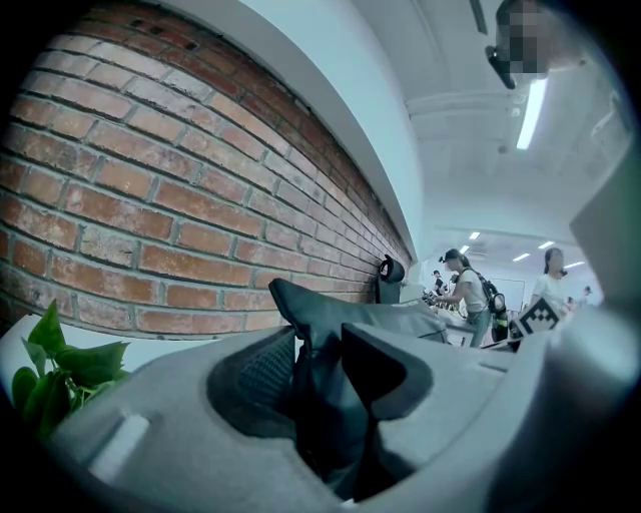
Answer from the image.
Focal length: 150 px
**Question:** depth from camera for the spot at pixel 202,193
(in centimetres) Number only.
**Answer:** 23.5

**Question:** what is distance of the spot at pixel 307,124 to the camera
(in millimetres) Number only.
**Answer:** 396

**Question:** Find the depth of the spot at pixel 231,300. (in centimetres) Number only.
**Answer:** 30.4

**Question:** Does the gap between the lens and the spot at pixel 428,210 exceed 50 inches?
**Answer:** Yes.

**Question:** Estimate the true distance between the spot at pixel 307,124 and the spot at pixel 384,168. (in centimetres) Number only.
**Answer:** 34.7

